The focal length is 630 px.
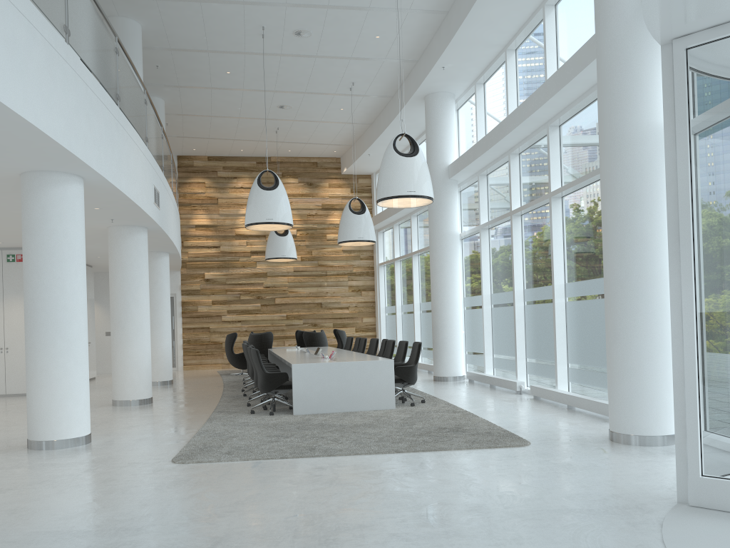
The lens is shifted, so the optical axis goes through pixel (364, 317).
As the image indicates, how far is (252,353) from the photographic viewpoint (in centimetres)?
921

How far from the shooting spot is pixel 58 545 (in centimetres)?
385

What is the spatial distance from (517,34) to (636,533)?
30.6 ft

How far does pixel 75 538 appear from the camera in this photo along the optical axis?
156 inches

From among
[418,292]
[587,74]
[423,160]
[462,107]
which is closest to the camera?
[587,74]

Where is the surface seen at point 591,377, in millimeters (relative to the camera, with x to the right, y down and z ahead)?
(3190, 834, 8909)

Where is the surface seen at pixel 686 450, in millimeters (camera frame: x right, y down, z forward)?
(2174, 896, 4270)

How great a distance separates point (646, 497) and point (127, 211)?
813cm

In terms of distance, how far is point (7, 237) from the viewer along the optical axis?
38.9 feet

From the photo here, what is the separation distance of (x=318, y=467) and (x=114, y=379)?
6.49m

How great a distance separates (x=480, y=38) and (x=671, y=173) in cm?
767

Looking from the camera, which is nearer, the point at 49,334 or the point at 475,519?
the point at 475,519

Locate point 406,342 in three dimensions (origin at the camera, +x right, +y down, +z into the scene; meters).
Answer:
(0.69, 0.40, 10.50)

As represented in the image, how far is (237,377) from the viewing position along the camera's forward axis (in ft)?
52.4

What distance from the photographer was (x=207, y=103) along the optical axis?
15.2 metres

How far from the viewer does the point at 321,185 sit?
2048cm

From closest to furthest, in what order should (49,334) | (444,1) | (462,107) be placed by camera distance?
1. (49,334)
2. (444,1)
3. (462,107)

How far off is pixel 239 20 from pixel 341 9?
1.83 m

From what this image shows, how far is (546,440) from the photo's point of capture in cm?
663

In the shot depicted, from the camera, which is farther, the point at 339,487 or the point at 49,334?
the point at 49,334

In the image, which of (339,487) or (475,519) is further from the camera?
(339,487)

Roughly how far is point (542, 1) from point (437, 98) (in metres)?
3.92

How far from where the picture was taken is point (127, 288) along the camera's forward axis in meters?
10.8
